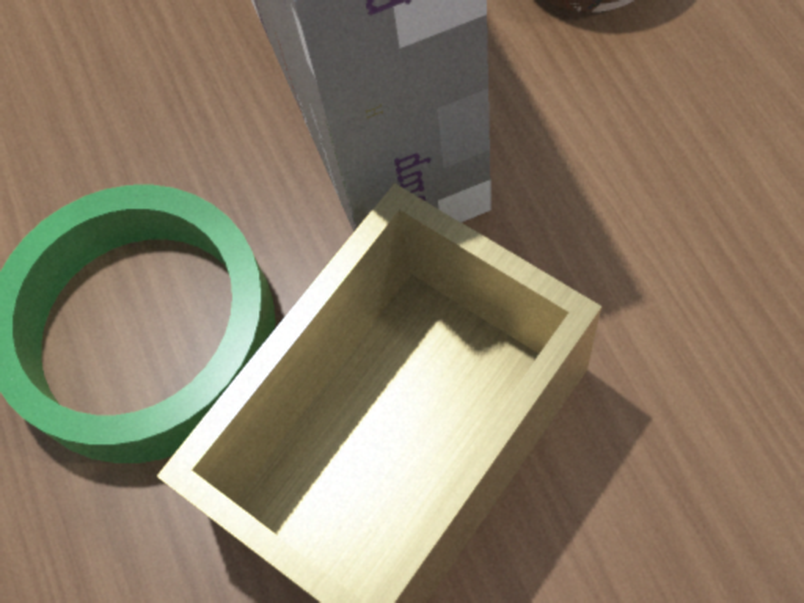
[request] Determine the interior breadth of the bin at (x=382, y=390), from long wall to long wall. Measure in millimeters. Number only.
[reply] 62
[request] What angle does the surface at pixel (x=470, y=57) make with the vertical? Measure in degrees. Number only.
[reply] 0
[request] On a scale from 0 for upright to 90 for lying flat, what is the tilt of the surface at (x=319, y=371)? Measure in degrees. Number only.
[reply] 0
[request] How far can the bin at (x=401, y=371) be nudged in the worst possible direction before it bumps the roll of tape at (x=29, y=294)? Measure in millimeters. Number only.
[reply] 14
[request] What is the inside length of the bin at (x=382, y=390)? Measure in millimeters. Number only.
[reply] 100
